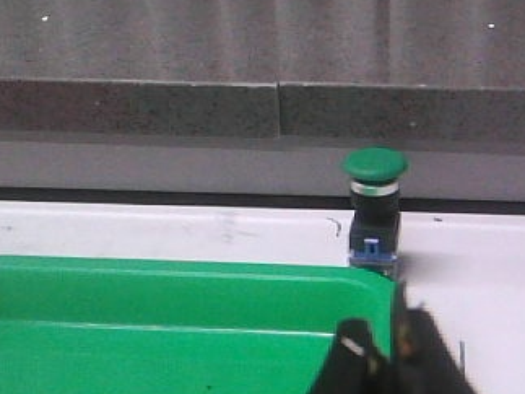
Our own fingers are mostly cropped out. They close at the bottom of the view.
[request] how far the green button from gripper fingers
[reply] My estimate: 13.6 inches.
